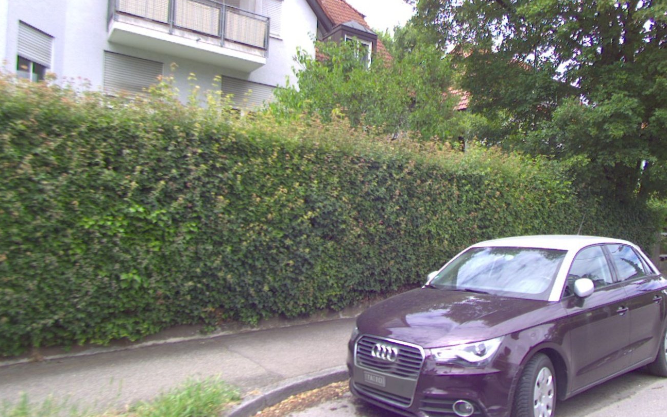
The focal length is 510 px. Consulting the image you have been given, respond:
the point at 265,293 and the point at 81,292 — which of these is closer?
the point at 81,292

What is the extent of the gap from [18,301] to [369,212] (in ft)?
13.8

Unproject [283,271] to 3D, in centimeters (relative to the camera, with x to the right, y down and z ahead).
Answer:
(-63, 76, 643)

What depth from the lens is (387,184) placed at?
743cm

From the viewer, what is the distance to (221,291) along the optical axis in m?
6.00

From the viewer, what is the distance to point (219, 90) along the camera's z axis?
5.91 meters

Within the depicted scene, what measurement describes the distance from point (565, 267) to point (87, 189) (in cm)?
442

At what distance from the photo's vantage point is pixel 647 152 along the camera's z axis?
34.2 feet

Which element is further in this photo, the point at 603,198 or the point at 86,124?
the point at 603,198

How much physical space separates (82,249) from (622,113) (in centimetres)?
995

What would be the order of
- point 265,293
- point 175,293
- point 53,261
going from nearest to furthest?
point 53,261, point 175,293, point 265,293

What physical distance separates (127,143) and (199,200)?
89 centimetres

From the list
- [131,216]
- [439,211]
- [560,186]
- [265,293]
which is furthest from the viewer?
[560,186]

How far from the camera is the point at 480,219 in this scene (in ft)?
28.1

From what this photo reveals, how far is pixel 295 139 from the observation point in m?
6.54

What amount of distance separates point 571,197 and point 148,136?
8.65 metres

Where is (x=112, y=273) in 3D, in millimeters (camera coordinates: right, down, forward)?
(-2196, 628, 5219)

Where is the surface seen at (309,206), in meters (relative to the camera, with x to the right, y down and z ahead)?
(-0.31, -0.02, 6.58)

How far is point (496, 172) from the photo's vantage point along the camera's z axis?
29.6ft

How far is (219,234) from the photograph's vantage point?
19.1 ft

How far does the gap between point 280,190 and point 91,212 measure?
206 centimetres

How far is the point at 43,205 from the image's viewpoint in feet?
15.9

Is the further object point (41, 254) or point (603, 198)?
point (603, 198)
